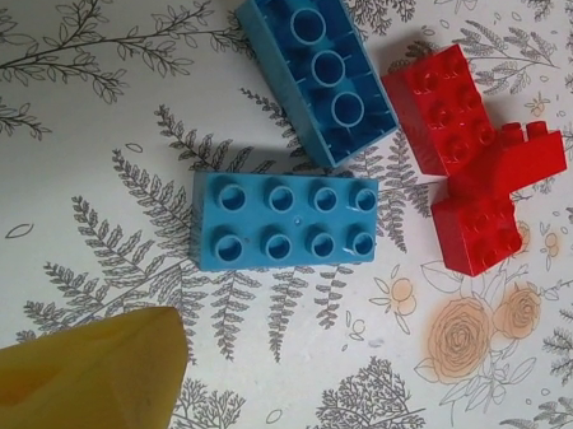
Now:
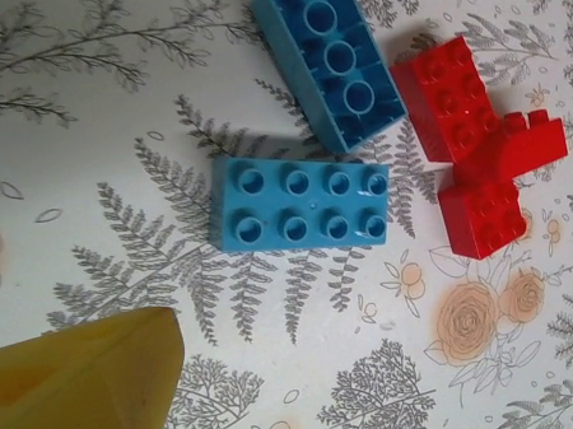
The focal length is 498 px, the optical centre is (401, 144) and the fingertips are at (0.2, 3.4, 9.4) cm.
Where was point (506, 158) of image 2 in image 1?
[502, 171]
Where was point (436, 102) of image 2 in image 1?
[429, 114]
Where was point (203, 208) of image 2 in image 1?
[183, 222]
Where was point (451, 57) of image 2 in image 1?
[446, 67]
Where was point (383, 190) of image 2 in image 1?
[372, 205]
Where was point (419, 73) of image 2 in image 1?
[412, 83]
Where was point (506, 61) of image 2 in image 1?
[505, 70]
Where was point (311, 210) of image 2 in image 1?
[295, 227]
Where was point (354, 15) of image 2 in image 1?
[344, 24]
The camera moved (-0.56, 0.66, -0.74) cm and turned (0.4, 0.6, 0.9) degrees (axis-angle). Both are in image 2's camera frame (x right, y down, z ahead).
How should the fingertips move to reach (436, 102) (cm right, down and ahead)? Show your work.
In image 1: (429, 114)
Lens distortion: small
With the camera's turn undone = (429, 114) rotated by (-0.4, -0.6, -0.9) degrees = (423, 117)
Disparity in y = 117 - 102 = 15 px
Pixels from centre = 117 - 144 = -27 px
Depth = (focal length * move down - pixels from centre * move ahead) / disparity = (498 * 0.66 - (-27) * (-0.74)) / 15 = (328.68 - 19.98) / 15 = 308.7 / 15 = 20.6 cm
Right of the camera = (x - centre x) * depth / focal length = (436 - 401) * 20.6 / 498 = 1.4 cm
Down from the camera = (y - centre y) * depth / focal length = (102 - 144) * 20.6 / 498 = -1.7 cm
From the fingertips = (right, down, depth) - fingertips = (1.4, -1.7, 20.6) - (0.2, 3.4, 9.4) = (1.2, -5.1, 11.2) cm
Between the fingers? no
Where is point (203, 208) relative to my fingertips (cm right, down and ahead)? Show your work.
In image 1: (183, 222)
Lens distortion: small
With the camera's turn undone = (183, 222) rotated by (-0.4, -0.6, -0.9) degrees = (178, 229)
Disparity in x = 178 - 203 = -25 px
Pixels from centre = 178 - 401 = -223 px
Depth = (focal length * move right - pixels from centre * move ahead) / disparity = (498 * (-0.56) - (-223) * (-0.74)) / (-25) = (-278.88 - 165.02) / (-25) = -443.9 / (-25) = 17.8 cm
Right of the camera = (x - centre x) * depth / focal length = (203 - 401) * 17.8 / 498 = -7.1 cm
Down from the camera = (y - centre y) * depth / focal length = (208 - 144) * 17.8 / 498 = 2.3 cm
From the fingertips = (right, down, depth) - fingertips = (-7.1, 2.3, 17.8) - (0.2, 3.4, 9.4) = (-7.3, -1.1, 8.4) cm
Between the fingers? no
